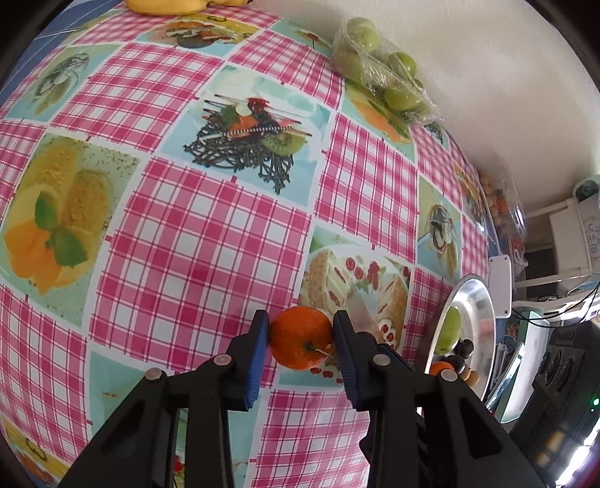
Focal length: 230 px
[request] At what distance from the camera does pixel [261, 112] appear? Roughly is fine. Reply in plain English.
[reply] 16 centimeters or so.
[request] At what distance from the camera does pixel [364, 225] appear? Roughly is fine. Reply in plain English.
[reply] 19 centimeters or so.
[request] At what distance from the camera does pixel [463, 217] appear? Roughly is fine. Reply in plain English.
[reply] 30 centimeters or so.
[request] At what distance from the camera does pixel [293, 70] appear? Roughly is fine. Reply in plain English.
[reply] 19 centimeters or so.
